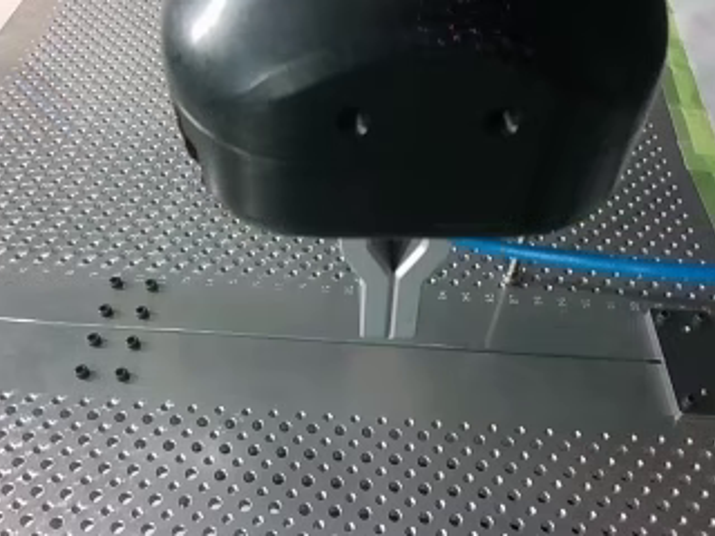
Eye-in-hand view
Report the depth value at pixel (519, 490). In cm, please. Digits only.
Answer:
46
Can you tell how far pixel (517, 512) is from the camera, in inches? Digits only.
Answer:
18
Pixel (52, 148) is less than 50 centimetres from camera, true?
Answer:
No
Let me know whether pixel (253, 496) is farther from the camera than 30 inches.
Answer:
No
